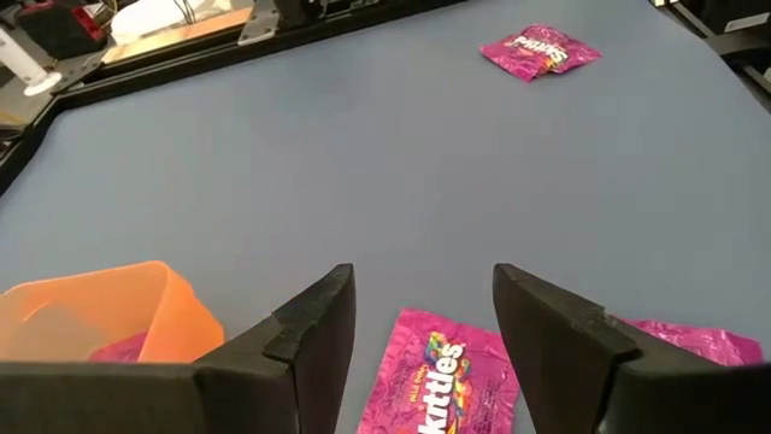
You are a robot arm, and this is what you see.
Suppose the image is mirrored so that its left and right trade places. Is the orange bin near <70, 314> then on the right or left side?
Right
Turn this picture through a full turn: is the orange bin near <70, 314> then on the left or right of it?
Left
